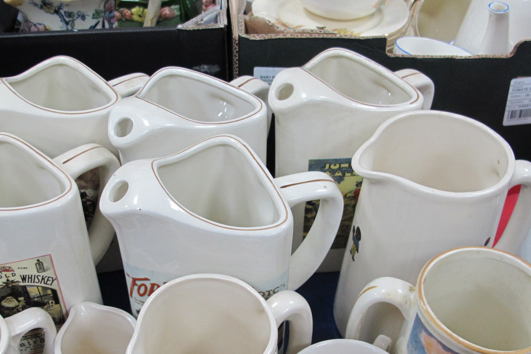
Does pixel (523,296) appear closer to the camera than the saucer at (302,18) in this picture? Write 1 for yes and 0 for no. -> 1
What's the distance from my viewpoint to pixel (298,15)? Report lengths in cm. Just the number. -> 70.4
Depth of pixel (94,312) from the viewer? Report lengths in cm. Just the number. -> 51.9
Pixel (94,312) is how far from the saucer at (302,18)? Report lengths in cm. Just the number. -> 34.0
What's the distance from my viewpoint to pixel (167,80)? Report lengths in cm. Just the number. -> 57.0
